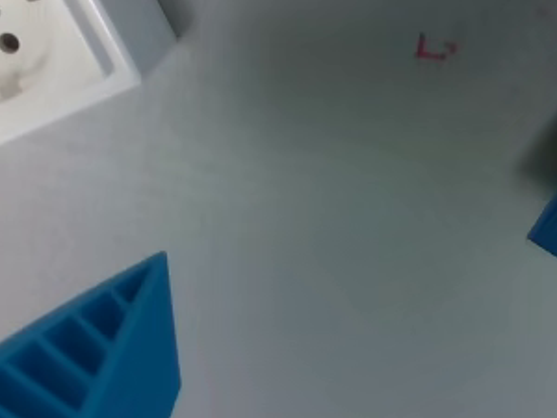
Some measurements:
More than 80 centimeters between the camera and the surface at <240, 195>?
No.

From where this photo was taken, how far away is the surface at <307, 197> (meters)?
0.345 meters.

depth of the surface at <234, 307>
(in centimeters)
36.1 centimeters.

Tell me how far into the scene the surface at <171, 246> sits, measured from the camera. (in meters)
0.354 meters.

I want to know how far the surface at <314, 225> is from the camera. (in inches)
13.7 inches.

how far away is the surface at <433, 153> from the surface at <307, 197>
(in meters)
0.041 meters.

